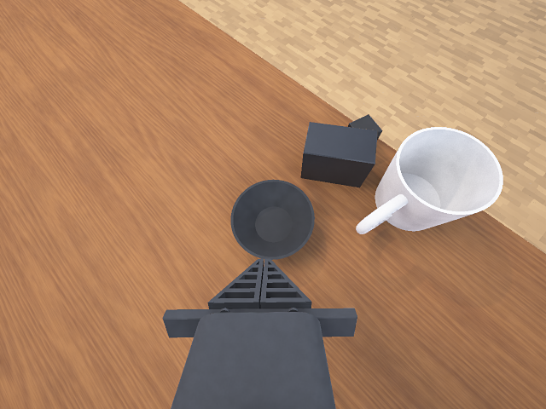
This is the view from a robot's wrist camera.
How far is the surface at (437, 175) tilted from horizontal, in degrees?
85°
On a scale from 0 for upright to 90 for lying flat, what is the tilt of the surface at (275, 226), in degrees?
90°
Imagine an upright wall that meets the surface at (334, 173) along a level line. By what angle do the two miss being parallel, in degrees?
0°
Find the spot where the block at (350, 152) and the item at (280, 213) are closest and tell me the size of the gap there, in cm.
2 centimetres
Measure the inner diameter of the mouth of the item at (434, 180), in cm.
8 centimetres
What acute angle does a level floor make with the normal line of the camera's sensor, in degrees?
69°
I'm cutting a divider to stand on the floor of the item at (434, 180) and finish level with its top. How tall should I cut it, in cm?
7 centimetres
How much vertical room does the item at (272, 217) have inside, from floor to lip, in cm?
2 centimetres
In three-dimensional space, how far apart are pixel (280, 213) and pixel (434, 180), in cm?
17 centimetres
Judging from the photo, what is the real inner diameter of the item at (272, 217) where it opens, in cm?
8 centimetres
